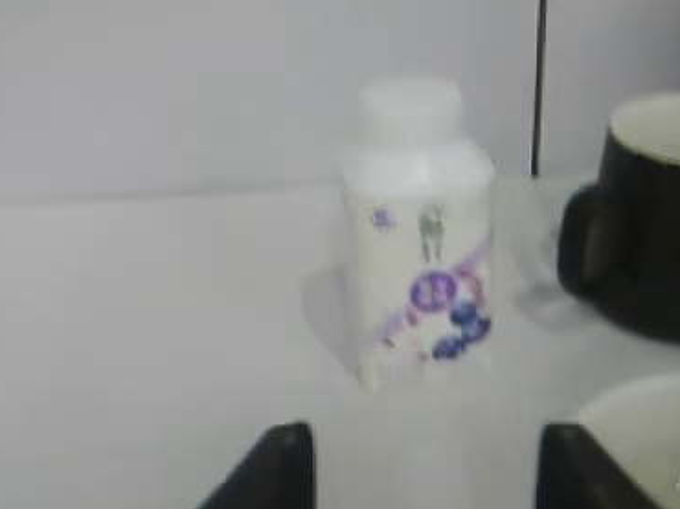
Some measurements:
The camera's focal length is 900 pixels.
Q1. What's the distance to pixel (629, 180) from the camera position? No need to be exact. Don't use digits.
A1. thirty-six centimetres

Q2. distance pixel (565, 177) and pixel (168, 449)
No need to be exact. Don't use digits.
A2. thirty centimetres

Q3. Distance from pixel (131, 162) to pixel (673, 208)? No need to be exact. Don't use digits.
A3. thirty centimetres

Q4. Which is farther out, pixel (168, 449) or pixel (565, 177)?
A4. pixel (565, 177)

